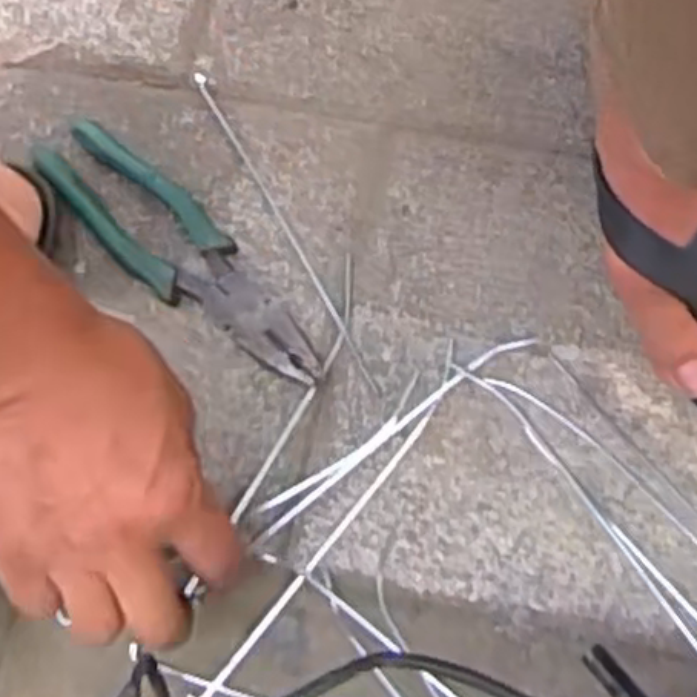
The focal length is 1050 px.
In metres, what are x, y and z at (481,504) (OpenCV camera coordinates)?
(0.066, 0.077, 0.525)

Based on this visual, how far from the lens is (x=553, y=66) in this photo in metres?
0.581

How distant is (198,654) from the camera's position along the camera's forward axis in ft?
1.703

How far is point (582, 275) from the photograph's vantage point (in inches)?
21.54

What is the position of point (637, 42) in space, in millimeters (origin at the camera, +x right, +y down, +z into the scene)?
(116, -123, 404)

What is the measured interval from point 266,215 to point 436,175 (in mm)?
97

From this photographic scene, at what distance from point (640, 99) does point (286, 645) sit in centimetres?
30.7

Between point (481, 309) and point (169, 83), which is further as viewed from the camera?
point (169, 83)

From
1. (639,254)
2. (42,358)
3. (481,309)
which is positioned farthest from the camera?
(481,309)

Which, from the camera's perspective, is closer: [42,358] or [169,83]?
[42,358]

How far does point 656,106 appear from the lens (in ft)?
1.333

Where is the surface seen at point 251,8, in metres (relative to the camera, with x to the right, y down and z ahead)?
(-0.058, -0.203, 0.621)

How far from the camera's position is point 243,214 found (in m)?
0.589

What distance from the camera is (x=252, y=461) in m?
0.551

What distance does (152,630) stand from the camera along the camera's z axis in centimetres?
45.5

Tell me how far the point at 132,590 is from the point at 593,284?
0.886 ft

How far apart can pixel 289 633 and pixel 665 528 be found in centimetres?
18.9

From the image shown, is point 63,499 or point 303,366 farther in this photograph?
point 303,366

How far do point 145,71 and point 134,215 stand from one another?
0.094 meters

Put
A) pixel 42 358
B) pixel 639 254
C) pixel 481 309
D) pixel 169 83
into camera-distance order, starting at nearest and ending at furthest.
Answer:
pixel 42 358 → pixel 639 254 → pixel 481 309 → pixel 169 83

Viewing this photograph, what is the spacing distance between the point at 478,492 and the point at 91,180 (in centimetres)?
28.0

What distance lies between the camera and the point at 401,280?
0.563m

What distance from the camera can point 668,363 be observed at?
0.499 metres
